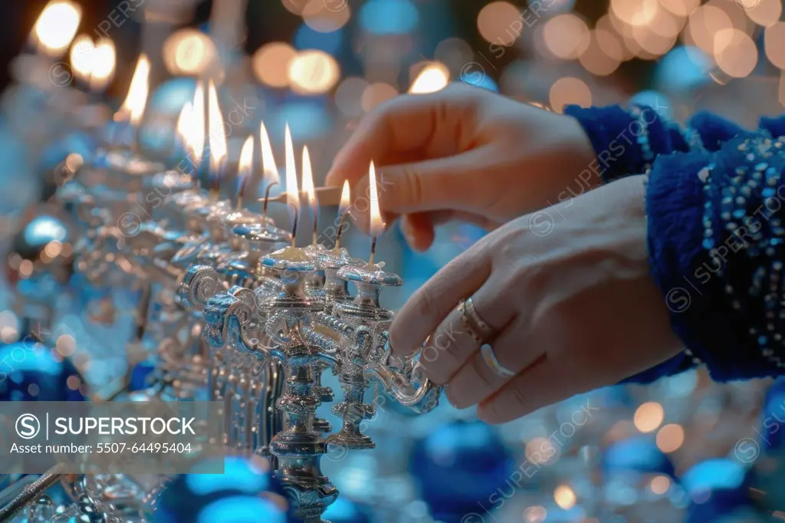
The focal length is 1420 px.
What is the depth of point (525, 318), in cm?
51.3
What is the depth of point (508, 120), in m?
0.75
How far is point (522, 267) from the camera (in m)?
0.51
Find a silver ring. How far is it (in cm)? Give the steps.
Pixel: (473, 321)
Edges: (461, 300), (485, 340)
Size in the image = sqrt((485 - 461)^2 + (340 - 300)^2) = 47 px
Physical size: about 1.7 cm
Depth = focal length * physical size / size in the image = 1420 * 1.7 / 47 = 51.4 cm
